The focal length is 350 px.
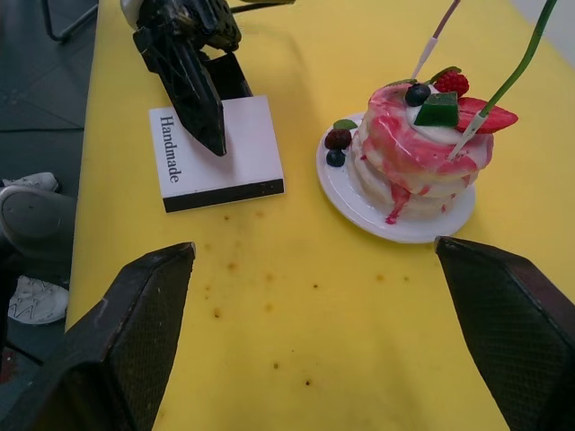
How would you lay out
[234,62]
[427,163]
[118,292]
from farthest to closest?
[234,62], [427,163], [118,292]

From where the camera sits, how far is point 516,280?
7.0 cm

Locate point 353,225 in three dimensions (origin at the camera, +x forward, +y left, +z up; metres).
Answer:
(0.250, -0.048, -0.010)

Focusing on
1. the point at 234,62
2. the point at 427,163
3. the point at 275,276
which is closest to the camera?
the point at 427,163

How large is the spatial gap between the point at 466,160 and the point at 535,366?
147 mm

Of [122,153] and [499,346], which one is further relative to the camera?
[122,153]

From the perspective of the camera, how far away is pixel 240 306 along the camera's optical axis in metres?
0.211

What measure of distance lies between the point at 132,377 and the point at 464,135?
0.597 feet

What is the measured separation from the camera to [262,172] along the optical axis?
24.3 centimetres

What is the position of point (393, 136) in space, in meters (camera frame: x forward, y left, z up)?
(0.195, -0.060, 0.042)

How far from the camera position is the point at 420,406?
194 mm

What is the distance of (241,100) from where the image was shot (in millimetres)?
247

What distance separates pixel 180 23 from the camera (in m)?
0.196

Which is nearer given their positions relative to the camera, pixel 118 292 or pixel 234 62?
pixel 118 292

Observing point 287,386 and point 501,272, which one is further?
point 287,386

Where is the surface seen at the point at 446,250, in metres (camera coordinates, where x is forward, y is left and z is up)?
(0.098, -0.045, -0.011)

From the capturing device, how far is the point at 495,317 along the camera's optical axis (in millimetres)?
75

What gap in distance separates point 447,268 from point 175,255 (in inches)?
2.92

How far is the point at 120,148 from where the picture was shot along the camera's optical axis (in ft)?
0.839

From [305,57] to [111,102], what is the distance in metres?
0.179

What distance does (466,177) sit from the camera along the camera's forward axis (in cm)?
20.3

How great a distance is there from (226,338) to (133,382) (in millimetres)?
144

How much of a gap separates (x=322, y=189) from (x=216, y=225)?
0.083 meters
